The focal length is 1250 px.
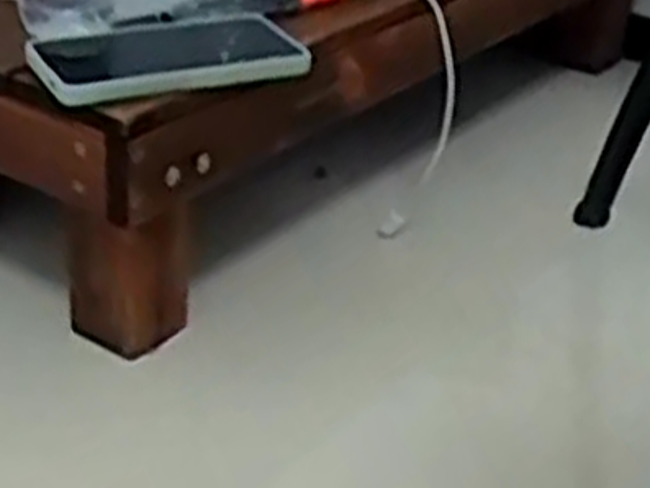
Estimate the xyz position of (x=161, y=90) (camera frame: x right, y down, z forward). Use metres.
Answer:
(-0.094, -0.088, 0.717)

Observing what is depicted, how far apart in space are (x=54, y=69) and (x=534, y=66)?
58.5 centimetres

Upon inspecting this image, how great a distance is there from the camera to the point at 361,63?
2.883ft

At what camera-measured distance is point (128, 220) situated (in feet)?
2.417

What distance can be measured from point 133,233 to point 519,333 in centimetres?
42.2

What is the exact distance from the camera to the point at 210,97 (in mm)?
732

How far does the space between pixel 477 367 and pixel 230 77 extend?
0.404m

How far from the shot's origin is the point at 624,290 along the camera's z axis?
1.019 meters

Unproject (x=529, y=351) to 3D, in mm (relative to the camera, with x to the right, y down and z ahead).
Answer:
(171, 90, 1056)

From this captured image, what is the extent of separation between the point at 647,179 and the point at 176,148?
421 mm

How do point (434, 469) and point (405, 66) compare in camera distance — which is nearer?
point (405, 66)

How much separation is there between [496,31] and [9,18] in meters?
0.385

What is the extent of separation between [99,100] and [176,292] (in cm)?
17.3

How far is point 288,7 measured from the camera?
2.826ft

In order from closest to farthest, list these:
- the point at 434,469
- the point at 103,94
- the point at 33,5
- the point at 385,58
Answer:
1. the point at 103,94
2. the point at 33,5
3. the point at 385,58
4. the point at 434,469

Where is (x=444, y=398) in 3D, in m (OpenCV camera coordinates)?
(0.097, 0.125, 1.021)

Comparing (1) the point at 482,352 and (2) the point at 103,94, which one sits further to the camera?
(1) the point at 482,352

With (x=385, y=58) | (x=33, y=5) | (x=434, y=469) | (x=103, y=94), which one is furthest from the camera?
(x=434, y=469)

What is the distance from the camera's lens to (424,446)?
3.312 feet

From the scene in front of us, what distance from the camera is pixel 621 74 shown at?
130.8 cm

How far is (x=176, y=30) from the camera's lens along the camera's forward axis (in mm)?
784

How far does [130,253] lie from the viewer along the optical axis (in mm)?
754
